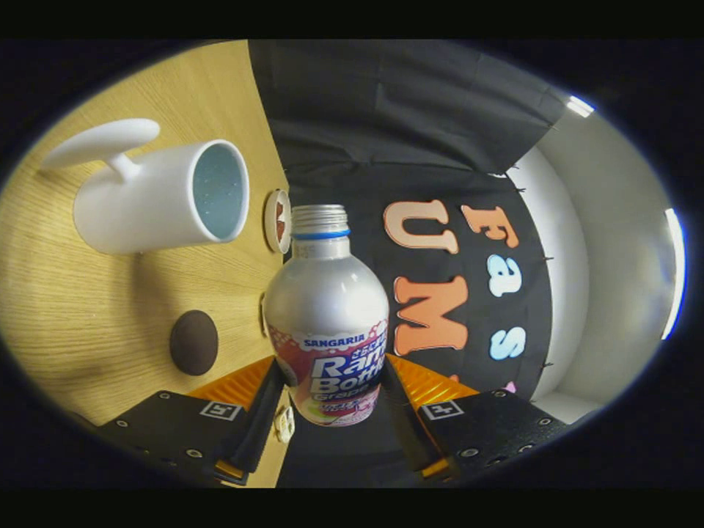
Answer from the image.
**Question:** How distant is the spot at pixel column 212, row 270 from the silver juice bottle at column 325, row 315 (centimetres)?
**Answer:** 21.4 centimeters

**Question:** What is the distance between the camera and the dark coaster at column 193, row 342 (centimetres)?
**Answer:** Around 18.9 centimeters.

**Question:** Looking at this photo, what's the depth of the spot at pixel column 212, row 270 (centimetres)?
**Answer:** The camera is 24.5 centimeters from the spot at pixel column 212, row 270.

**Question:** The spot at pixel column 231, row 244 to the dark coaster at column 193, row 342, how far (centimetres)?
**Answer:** About 16.6 centimeters.

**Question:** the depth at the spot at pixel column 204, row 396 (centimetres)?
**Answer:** 7.7 centimeters from the camera.

